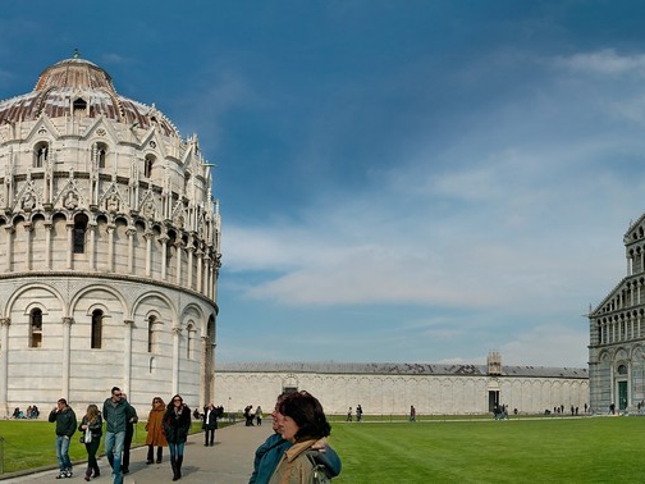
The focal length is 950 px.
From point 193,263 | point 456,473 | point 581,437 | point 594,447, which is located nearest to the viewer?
point 456,473

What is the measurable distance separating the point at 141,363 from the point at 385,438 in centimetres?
2186

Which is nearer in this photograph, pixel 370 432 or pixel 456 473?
pixel 456 473

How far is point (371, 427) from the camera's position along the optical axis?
185 feet

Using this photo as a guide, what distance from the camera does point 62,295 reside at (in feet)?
182

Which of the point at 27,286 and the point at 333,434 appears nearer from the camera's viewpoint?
the point at 333,434

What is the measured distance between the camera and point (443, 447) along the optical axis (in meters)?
31.4

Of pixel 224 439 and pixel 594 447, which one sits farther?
pixel 224 439

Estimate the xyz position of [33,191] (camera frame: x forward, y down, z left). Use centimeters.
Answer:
(5696, -291, 1645)

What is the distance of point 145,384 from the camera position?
186 ft

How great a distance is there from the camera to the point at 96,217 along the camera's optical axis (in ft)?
185

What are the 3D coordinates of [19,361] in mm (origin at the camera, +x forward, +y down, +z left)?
(55584, 6715, 16808)

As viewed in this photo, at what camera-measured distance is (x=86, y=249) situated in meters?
56.1

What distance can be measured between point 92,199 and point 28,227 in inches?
150

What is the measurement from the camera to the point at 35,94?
6411 cm

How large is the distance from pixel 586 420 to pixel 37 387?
3529cm

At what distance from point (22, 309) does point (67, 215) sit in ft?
19.1

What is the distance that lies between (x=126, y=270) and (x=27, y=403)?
9.01 metres

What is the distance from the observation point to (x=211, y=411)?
34.6 meters

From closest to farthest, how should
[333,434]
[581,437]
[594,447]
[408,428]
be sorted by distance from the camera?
[594,447] → [581,437] → [333,434] → [408,428]

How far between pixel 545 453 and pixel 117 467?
13.1m

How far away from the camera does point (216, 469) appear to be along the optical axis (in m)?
24.9

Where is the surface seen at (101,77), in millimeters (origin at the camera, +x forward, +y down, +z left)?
(69301, -11622, 15432)
